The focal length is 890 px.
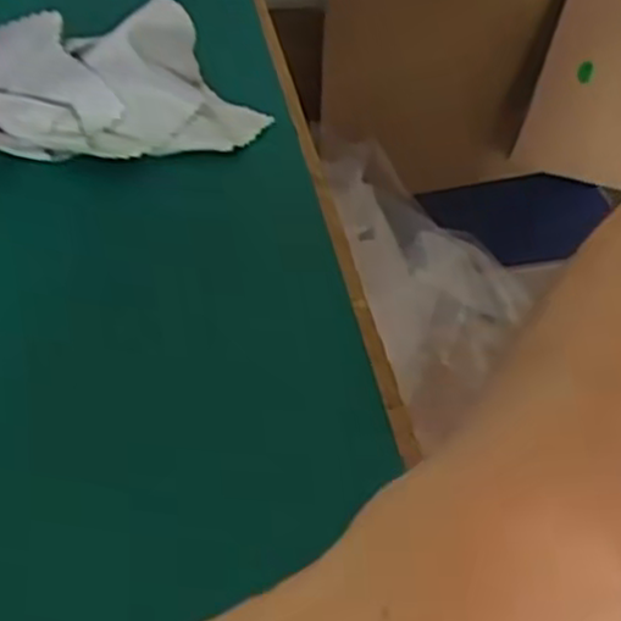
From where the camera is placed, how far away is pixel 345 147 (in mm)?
1241

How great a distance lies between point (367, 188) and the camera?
1213mm

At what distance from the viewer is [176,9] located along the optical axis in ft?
1.096

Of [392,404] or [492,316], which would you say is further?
[492,316]

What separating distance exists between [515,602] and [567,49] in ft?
4.287

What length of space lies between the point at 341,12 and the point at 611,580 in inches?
45.40

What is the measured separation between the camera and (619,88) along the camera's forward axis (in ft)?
4.635

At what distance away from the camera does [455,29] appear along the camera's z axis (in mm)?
1318

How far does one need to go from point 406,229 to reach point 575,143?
41.7 cm

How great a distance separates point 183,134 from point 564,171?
122.6 centimetres

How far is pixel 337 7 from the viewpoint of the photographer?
118.9 cm

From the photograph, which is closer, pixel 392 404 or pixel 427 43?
pixel 392 404

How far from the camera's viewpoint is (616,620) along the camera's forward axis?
0.131m

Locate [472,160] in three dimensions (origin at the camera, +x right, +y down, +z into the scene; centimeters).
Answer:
(25.6, -23.6, 141.4)

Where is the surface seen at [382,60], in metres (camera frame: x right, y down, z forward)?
(0.106, -0.369, 1.327)

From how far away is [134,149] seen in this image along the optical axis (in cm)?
32.5

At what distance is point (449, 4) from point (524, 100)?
0.181 meters

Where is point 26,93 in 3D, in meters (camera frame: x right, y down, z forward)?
(-0.102, -0.078, 0.321)

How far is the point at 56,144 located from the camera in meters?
0.322

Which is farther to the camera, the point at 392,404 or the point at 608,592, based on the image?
the point at 392,404

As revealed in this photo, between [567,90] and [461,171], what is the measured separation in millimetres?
196

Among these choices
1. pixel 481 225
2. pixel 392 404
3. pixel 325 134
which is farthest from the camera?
pixel 481 225

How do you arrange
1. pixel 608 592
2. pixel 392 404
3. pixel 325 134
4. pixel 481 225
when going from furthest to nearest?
pixel 481 225 → pixel 325 134 → pixel 392 404 → pixel 608 592
